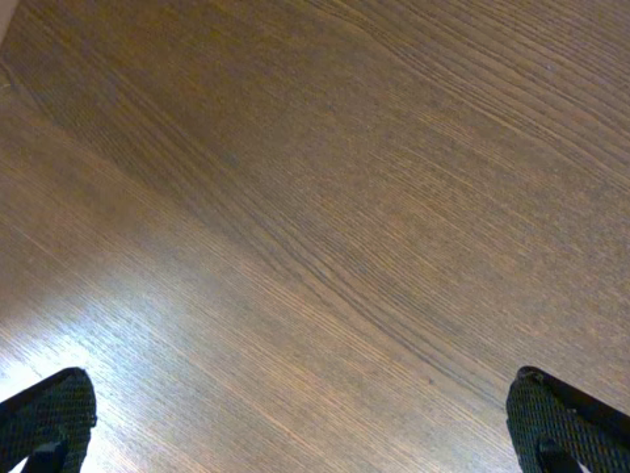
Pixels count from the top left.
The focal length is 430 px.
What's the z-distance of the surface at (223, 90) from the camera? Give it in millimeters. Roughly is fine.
I'd say 315 millimeters.
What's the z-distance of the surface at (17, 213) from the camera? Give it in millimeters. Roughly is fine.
I'd say 357 millimeters.
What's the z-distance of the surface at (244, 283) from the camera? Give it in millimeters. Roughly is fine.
I'd say 324 millimeters.
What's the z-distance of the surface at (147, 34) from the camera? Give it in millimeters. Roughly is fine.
I'd say 323 millimeters.
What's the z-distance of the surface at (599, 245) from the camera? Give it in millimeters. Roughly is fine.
I'd say 277 millimeters.
